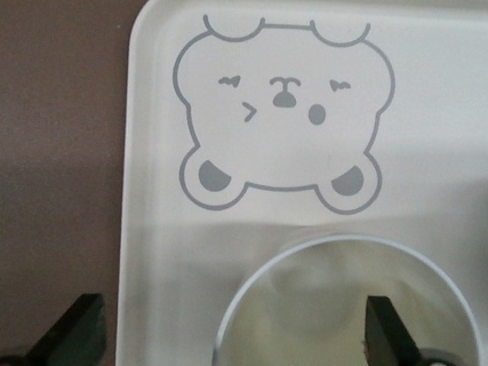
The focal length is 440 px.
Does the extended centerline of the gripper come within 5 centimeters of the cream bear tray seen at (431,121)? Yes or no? no
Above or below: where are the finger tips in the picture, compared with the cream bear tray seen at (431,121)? below
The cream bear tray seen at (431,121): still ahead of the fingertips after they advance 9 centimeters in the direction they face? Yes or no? no
